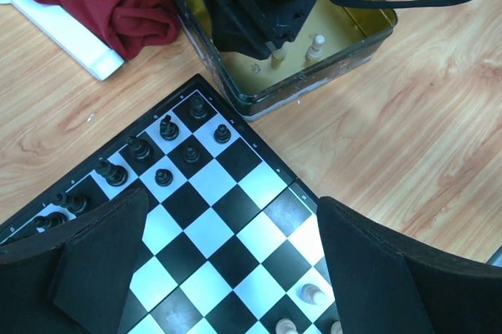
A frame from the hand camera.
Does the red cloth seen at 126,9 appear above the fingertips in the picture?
Yes.
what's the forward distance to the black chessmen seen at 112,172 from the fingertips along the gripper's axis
8.6 cm more.
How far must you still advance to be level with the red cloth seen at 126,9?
Around 20.6 cm to go.
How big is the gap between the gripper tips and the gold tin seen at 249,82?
I'd put it at 20.5 cm.
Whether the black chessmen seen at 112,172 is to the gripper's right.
no
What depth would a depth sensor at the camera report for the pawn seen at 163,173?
27.7 cm from the camera.
